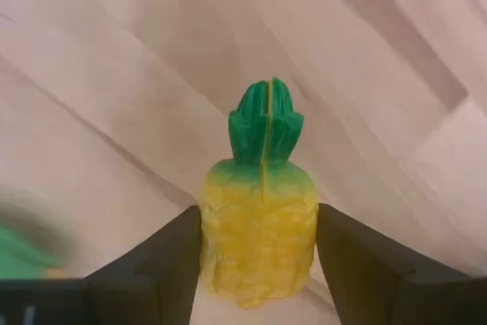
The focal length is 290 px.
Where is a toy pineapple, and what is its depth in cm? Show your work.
Location: (258, 201)
Endpoints: (255, 84), (261, 302)
Span in the image = sqrt((261 - 255)**2 + (302 - 84)**2) = 218 px
True span ~ 7.4 cm
Depth = focal length * true span / span in the image = 290 * 7.4 / 218 = 9.8 cm
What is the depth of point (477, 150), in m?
0.166
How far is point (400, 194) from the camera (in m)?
0.170
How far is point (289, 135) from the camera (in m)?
0.098
